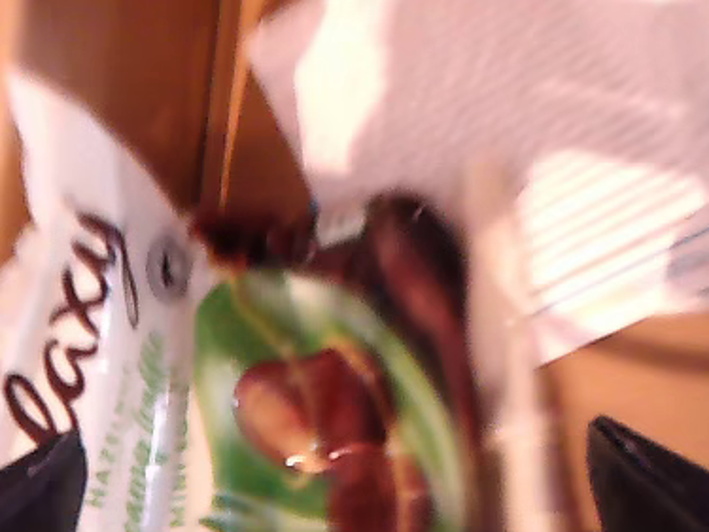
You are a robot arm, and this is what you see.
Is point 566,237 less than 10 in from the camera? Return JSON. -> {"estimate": true}
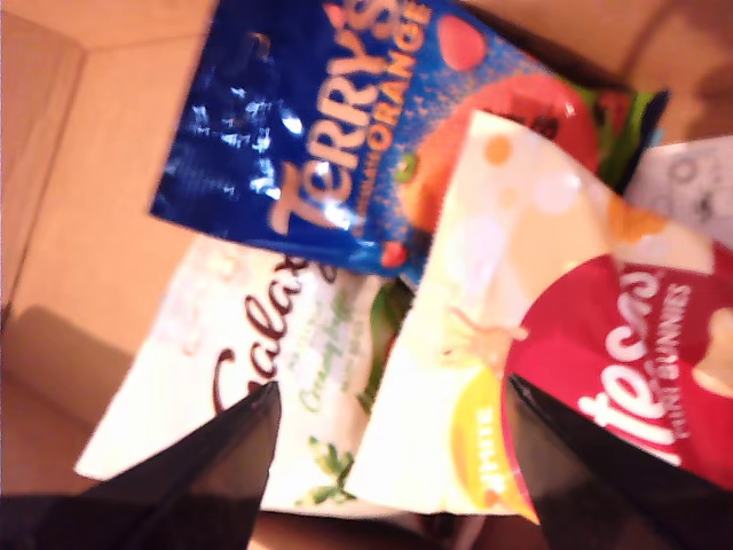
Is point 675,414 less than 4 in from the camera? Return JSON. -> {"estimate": false}
